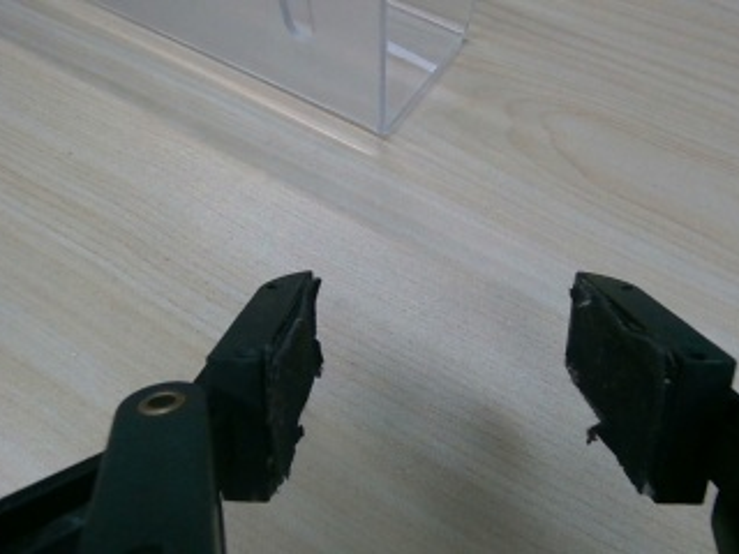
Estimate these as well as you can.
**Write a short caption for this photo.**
Open gripper over a wood-grain tabletop

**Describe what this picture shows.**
Two dark gripper fingers with worn, ragged pads are open above a light wood-grain surface, with part of a clear plastic object at the top.

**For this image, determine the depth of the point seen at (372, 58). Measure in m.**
about 0.139 m

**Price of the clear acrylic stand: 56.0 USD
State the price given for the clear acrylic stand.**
The clear acrylic stand is priced at 56.0 USD.

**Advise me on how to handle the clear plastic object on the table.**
Grip gently to avoid scratches.

